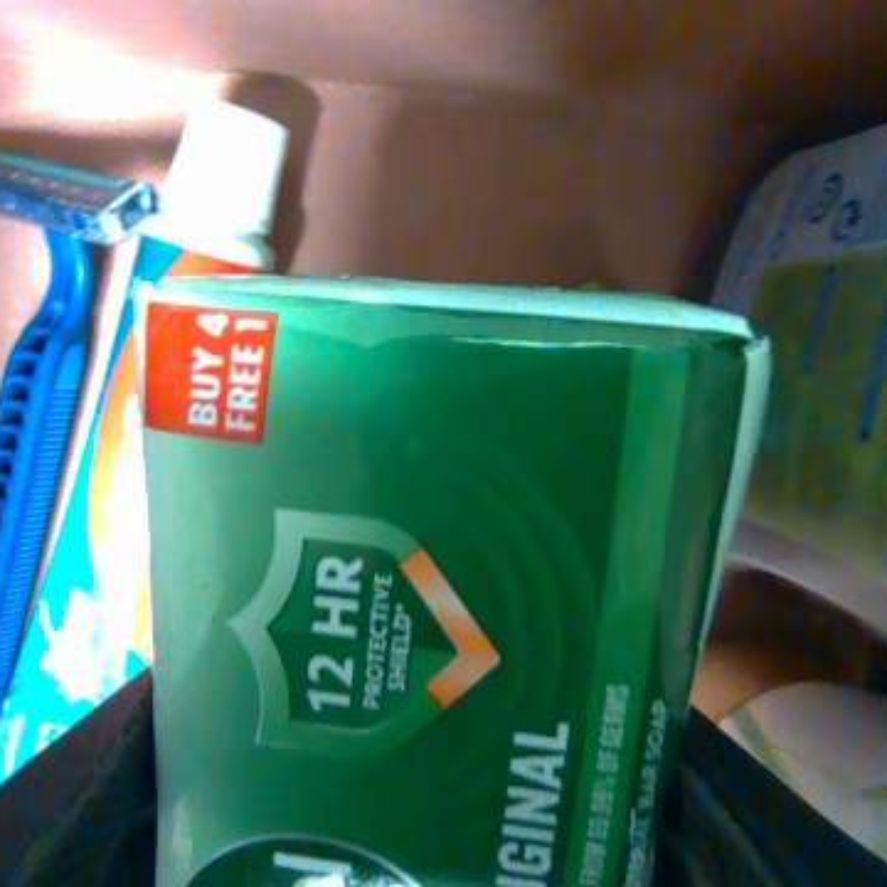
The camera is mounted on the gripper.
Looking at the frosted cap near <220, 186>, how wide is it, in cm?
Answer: Around 1.6 cm.
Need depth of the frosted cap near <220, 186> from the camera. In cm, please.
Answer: Around 12.6 cm.
